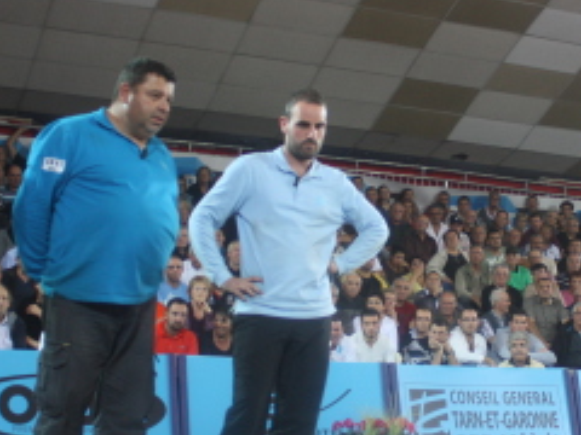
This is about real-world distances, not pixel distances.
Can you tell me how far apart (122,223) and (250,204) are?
702 mm

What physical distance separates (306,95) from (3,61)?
908 cm

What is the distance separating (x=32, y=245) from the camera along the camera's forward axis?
4.37 metres

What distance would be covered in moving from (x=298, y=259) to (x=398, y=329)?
5120 mm

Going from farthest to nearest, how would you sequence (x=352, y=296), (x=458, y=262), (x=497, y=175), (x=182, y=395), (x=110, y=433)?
(x=497, y=175)
(x=458, y=262)
(x=352, y=296)
(x=182, y=395)
(x=110, y=433)

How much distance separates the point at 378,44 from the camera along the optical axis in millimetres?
13409

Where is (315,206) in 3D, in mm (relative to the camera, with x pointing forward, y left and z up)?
(4798, -122, 50)

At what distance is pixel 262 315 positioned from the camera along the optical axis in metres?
4.59

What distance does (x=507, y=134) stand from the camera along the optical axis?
595 inches

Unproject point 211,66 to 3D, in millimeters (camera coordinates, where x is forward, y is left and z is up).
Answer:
(13460, 980, 1929)

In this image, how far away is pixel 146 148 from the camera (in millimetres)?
4560

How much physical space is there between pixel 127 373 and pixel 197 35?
916 centimetres

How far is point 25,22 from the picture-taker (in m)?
12.6

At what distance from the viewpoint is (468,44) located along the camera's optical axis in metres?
13.5

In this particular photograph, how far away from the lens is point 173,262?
9.55 m

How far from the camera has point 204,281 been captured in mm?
8633

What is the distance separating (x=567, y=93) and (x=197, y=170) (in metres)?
5.37

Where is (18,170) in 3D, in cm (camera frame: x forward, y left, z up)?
(1164, 292, 50)

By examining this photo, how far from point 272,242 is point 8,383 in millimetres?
2792

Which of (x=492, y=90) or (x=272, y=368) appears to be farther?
(x=492, y=90)

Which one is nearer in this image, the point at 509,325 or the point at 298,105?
the point at 298,105

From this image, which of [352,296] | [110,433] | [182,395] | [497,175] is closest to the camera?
[110,433]

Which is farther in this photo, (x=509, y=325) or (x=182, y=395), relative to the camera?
(x=509, y=325)
